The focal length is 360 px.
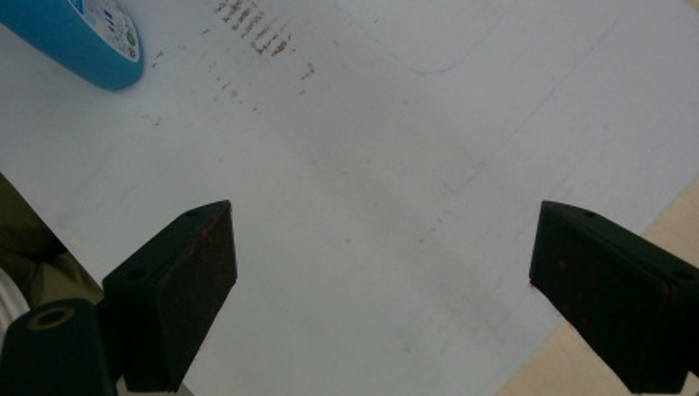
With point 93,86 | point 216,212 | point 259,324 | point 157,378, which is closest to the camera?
point 157,378

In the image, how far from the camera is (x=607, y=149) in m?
0.271

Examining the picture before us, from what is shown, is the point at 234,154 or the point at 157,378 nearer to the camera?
the point at 157,378

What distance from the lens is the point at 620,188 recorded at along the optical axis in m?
0.266

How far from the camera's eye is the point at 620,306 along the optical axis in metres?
0.069

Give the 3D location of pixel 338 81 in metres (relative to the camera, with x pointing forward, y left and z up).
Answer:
(0.289, 0.008, 0.094)

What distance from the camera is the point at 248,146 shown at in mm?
283

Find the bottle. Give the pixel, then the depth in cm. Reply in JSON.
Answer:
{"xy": [78, 42], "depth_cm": 23.7}

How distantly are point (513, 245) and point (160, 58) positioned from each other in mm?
319

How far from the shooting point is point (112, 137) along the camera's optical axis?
0.945 ft

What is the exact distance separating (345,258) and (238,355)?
4.12 inches

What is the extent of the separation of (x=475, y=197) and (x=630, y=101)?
145 mm

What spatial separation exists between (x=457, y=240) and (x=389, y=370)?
0.105 metres

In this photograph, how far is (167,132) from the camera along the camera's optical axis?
0.942 ft

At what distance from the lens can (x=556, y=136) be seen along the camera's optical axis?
275 mm

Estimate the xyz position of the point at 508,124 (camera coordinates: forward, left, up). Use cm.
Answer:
(27.8, -12.4, 5.7)

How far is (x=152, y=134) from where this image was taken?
0.943 ft
